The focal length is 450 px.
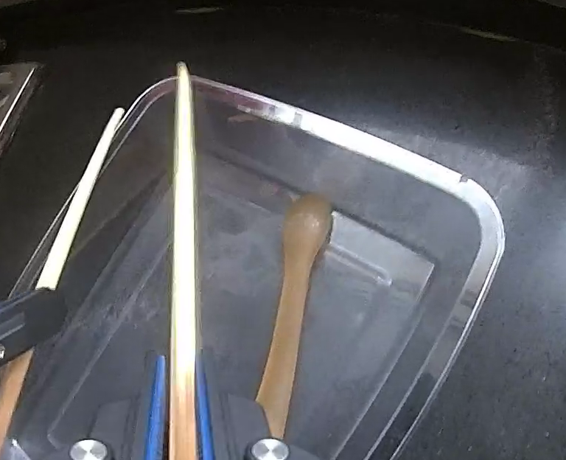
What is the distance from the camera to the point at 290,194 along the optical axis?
251 millimetres

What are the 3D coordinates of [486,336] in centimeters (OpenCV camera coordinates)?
(10.4, 5.0, 20.5)

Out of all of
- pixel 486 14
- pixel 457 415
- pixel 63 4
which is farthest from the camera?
pixel 63 4

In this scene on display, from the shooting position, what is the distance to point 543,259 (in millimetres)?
212

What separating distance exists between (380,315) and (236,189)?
4.25 inches

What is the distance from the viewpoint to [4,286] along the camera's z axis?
277 millimetres

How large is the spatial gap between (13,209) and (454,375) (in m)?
0.318

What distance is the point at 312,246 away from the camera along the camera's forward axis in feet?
0.762

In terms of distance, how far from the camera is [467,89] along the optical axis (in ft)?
0.835

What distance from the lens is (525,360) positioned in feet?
0.645

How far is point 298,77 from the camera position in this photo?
28.4 centimetres

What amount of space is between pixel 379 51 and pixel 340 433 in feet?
0.749

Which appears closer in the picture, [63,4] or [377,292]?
[377,292]

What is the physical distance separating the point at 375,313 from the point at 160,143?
15.6cm

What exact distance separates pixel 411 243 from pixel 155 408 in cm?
16.8

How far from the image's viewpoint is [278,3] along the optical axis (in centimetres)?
30.5

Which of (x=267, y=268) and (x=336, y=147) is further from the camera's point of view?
(x=267, y=268)

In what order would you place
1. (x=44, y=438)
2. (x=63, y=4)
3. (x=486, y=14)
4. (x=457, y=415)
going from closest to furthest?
(x=457, y=415) < (x=44, y=438) < (x=486, y=14) < (x=63, y=4)

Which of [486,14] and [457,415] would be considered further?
[486,14]

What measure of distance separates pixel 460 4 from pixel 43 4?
1.195 ft

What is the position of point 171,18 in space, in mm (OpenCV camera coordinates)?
(-84, -176, 335)

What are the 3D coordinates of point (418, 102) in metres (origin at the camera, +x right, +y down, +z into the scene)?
(0.084, -0.076, 0.259)

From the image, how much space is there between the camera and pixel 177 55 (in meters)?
0.316
